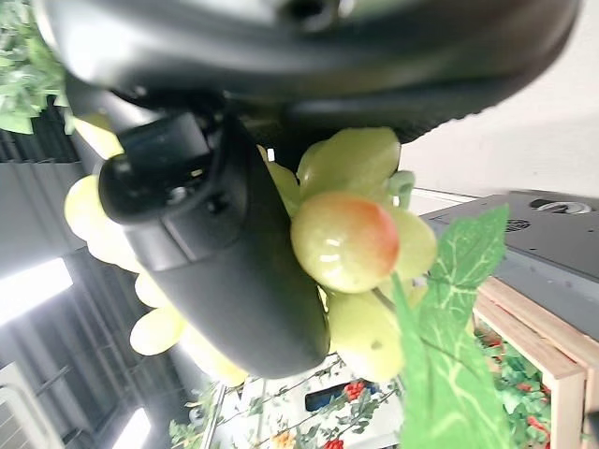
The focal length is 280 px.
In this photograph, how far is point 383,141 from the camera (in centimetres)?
7.7

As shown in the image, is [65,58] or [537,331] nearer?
[65,58]

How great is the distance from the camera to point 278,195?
0.07 metres

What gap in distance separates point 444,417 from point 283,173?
83 mm

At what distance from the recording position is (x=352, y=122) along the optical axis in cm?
6.7

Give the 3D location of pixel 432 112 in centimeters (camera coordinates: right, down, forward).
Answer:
(2.9, -2.6, 6.1)

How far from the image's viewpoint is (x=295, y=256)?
0.232ft

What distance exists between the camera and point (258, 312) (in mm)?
67

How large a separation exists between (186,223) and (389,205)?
0.06 m

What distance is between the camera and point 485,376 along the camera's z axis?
0.227 ft

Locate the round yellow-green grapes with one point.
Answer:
[360,234]

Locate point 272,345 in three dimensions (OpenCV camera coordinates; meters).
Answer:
(-0.006, 0.030, 0.074)

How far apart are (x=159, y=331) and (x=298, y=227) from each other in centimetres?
5.8

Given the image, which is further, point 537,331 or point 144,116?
point 537,331

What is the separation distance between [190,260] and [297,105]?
38 millimetres

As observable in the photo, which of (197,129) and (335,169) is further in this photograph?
(335,169)

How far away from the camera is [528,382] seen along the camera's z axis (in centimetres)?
62.7

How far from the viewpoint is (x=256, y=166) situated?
62 millimetres
